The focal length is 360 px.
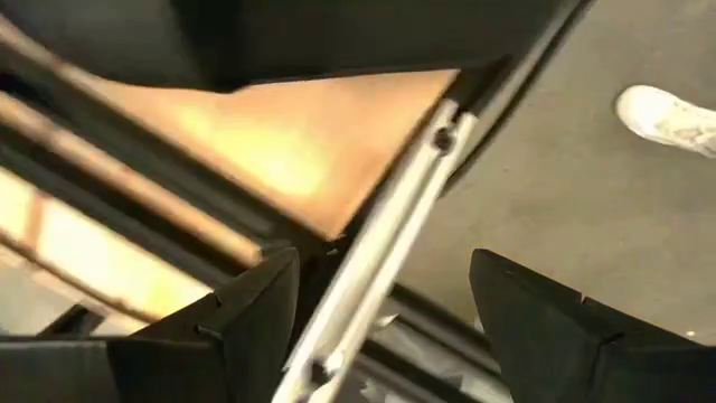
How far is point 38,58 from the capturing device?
200 mm

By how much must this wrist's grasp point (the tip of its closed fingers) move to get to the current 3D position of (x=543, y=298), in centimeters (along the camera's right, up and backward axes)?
(2.7, 0.0, 3.6)

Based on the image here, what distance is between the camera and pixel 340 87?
0.188m

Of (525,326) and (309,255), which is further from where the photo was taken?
(309,255)

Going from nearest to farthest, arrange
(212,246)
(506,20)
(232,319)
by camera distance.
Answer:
(232,319)
(506,20)
(212,246)

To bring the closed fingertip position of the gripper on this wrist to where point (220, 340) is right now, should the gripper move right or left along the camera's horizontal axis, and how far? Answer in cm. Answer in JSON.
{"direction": "left", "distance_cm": 3.2}

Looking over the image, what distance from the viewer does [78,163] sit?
21.4 cm

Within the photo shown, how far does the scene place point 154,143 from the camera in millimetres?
212

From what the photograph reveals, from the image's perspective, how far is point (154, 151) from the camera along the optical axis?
0.212 m

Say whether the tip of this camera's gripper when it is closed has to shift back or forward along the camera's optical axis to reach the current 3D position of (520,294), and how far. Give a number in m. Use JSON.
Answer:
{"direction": "back", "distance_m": 0.029}

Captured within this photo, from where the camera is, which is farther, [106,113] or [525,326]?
[106,113]

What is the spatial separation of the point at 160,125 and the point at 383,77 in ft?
0.434

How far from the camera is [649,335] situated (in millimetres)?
59

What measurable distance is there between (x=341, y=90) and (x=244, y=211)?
0.296 feet

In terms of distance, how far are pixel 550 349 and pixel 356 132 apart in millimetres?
148

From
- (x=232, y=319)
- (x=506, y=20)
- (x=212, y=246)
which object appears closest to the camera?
(x=232, y=319)

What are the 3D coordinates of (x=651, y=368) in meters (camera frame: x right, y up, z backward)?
(0.040, -0.023, -0.050)

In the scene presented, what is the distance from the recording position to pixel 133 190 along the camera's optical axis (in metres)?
0.219

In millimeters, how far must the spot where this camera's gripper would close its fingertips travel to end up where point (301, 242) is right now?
113

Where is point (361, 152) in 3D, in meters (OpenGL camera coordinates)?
(0.001, 0.028, -0.201)

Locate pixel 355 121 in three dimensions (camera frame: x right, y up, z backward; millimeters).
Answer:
(-3, 44, -194)

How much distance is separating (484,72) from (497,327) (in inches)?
5.04

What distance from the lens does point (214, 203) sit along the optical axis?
21.3cm

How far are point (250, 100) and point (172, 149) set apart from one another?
0.058 m

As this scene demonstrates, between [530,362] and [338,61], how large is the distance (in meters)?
0.154

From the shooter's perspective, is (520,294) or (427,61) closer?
(520,294)

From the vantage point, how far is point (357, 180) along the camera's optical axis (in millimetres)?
207
